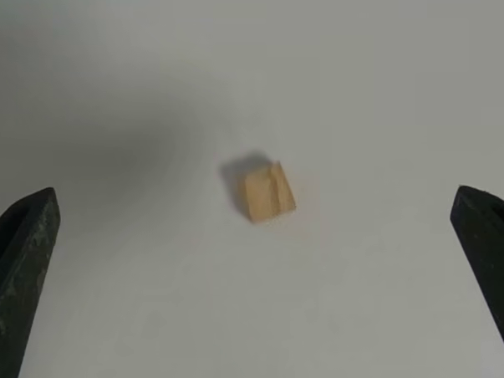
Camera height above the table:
31 centimeters.
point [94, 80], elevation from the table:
0 centimeters.
